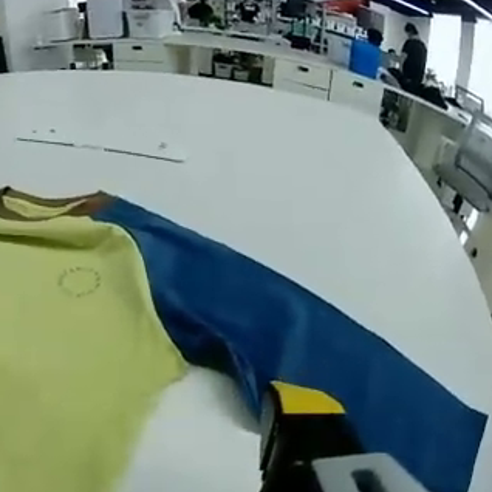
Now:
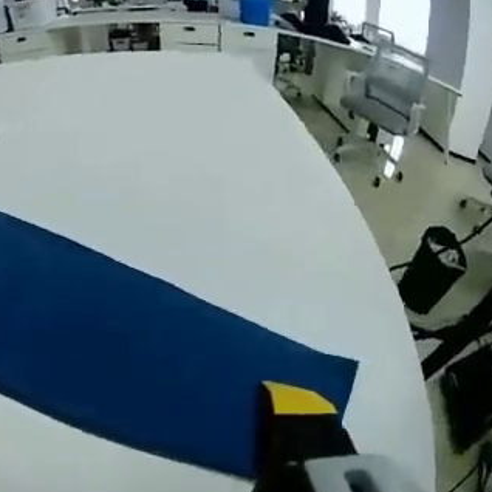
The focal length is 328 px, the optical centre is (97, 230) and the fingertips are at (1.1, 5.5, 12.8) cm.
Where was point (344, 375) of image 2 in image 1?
[476, 427]
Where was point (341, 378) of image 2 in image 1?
[474, 430]
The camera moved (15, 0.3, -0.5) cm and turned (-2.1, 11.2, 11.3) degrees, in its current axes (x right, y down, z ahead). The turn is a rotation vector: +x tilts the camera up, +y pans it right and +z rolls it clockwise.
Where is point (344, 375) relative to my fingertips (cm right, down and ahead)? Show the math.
In image 1: (476, 427)
Lens distortion: too large to triangulate
Depth ~ 14.0 cm
Right of the camera ~ 14.7 cm
Down from the camera ~ 8.6 cm
From the fingertips = (right, down, depth) - fingertips = (14.7, 8.6, 14.0) - (1.1, 5.5, 12.8) = (13.6, 3.1, 1.2) cm
Between the fingers? no
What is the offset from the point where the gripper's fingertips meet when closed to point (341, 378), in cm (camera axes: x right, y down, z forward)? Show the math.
In image 1: (474, 430)
Lens distortion: too large to triangulate
Depth ~ 13.9 cm
Right of the camera ~ 14.4 cm
Down from the camera ~ 8.7 cm
From the fingertips = (right, down, depth) - fingertips = (14.4, 8.7, 13.9) - (1.1, 5.5, 12.8) = (13.3, 3.2, 1.1) cm
Between the fingers? no
